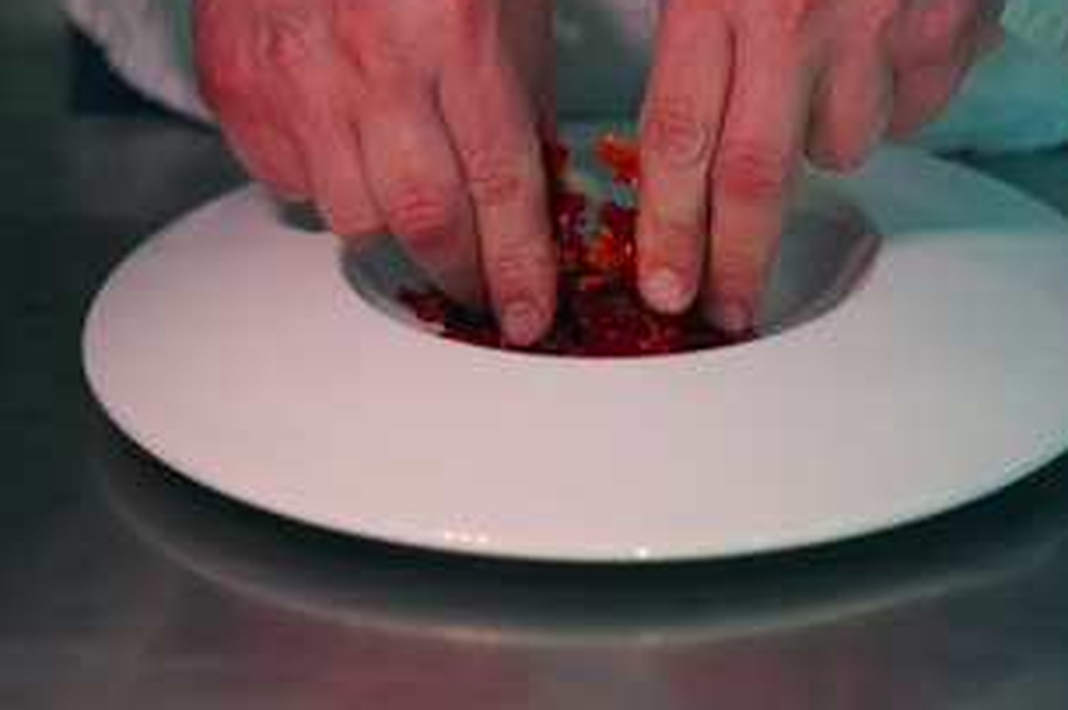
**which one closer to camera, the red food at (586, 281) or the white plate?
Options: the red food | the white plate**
the white plate

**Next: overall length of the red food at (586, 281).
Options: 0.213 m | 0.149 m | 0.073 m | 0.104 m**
0.104 m

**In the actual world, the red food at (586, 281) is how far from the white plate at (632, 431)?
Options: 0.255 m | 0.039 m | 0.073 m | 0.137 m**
0.137 m

